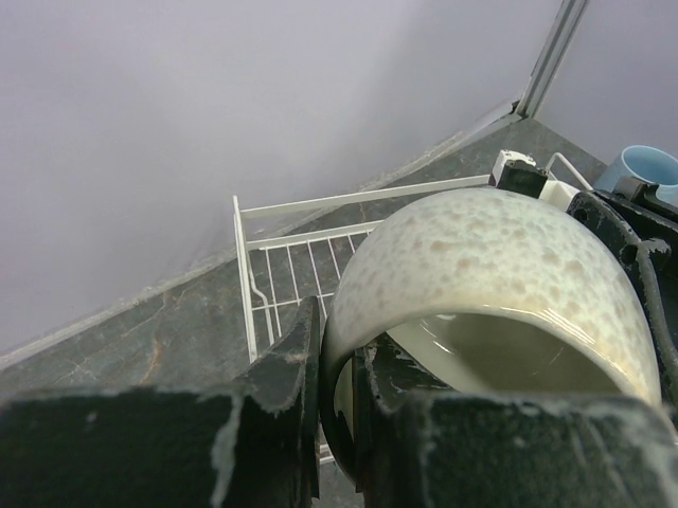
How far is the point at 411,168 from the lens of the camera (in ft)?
2.210

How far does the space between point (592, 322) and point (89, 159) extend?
1.304 feet

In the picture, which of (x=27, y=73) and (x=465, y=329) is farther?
(x=27, y=73)

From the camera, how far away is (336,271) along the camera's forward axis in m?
0.546

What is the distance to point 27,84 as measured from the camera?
0.297 metres

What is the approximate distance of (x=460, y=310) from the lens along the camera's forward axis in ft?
0.288

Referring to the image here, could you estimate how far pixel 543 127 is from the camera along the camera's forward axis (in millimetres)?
779

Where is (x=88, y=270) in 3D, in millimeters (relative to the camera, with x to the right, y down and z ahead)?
(-270, 18, 430)

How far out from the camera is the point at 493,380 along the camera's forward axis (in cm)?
14.2

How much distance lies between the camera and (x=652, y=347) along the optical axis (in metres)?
0.102

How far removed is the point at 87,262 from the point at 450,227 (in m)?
0.435

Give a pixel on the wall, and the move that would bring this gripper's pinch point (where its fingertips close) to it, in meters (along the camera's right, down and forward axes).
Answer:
[318, 116], offset (-0.029, -0.179, 0.333)

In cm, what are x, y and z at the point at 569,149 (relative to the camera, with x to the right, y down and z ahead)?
(40.6, -18.8, 74.3)

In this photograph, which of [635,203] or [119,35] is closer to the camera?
[635,203]

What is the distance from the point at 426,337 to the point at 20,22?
0.332 metres

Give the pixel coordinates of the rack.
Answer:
(286, 243)

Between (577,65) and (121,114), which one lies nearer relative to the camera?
(121,114)

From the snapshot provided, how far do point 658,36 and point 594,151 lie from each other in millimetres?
207

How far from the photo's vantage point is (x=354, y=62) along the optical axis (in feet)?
1.520
